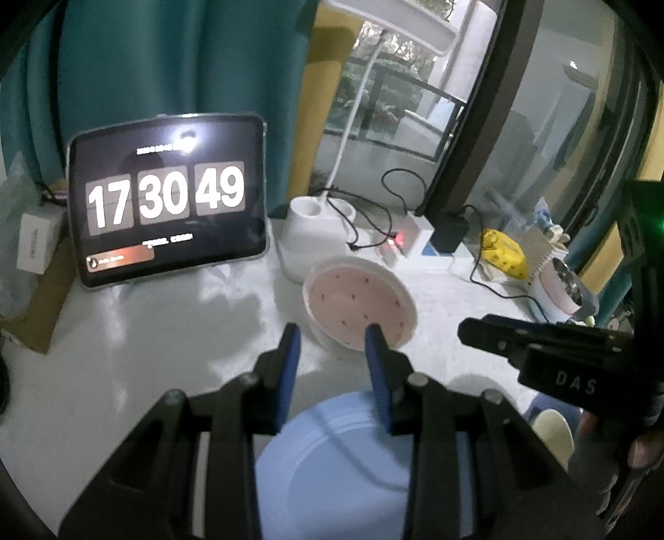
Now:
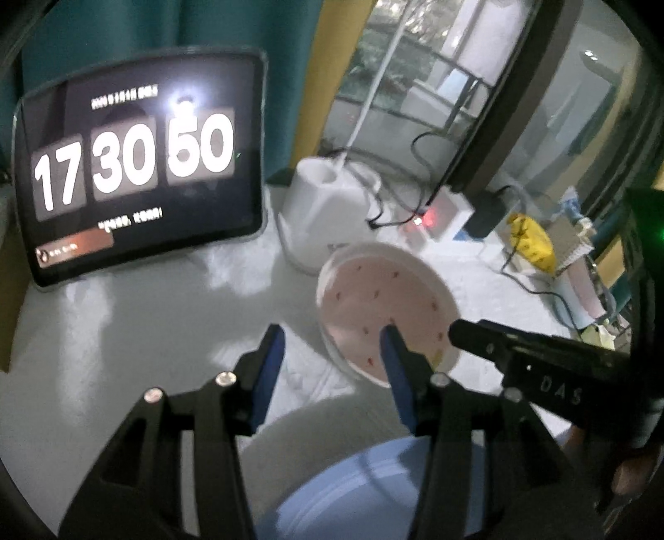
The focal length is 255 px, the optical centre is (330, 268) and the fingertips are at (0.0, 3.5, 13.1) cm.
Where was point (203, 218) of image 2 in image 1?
[222, 241]
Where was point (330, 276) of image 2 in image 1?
[313, 281]
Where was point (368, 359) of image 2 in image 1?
[346, 343]
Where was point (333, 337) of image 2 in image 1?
[320, 328]
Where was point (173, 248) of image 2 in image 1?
[198, 263]
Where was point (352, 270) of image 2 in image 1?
[332, 278]
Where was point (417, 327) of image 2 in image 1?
[385, 319]
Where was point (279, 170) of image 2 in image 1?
[278, 206]
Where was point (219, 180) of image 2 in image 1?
[234, 214]
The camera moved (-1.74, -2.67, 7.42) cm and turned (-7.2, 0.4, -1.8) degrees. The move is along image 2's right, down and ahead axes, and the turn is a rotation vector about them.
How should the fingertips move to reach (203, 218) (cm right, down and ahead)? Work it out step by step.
In image 1: (222, 241)
Lens distortion: too large to triangulate
Depth by eye ~ 19.4 cm
Right of the camera ~ -10.7 cm
Down from the camera ~ -4.2 cm
From the fingertips = (right, down, depth) - fingertips = (-10.7, -4.2, 19.4) - (0.0, 3.5, 13.1) = (-10.7, -7.7, 6.3) cm
Between the fingers? no
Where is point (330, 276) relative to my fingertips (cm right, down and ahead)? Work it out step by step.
In image 1: (313, 281)
Lens distortion: small
Corrected for the turn = (313, 281) rotated by (7.2, -0.4, 1.8) degrees = (311, 248)
Shift in y = 248 - 276 = -28 px
Pixels from centre = 248 - 268 = -20 px
Depth = (focal length * move down - pixels from centre * move ahead) / shift = (255 * (-2.67) - (-20) * 7.42) / (-28) = (-680.85 - (-148.4)) / (-28) = -532.45 / (-28) = 19.0 cm
Right of the camera = (x - centre x) * depth / focal length = (330 - 330) * 19.0 / 255 = 0.0 cm
Down from the camera = (y - centre y) * depth / focal length = (276 - 268) * 19.0 / 255 = 0.6 cm
From the fingertips = (right, down, depth) - fingertips = (0.0, 0.6, 19.0) - (0.0, 3.5, 13.1) = (0.0, -2.9, 5.9) cm
Between the fingers? no
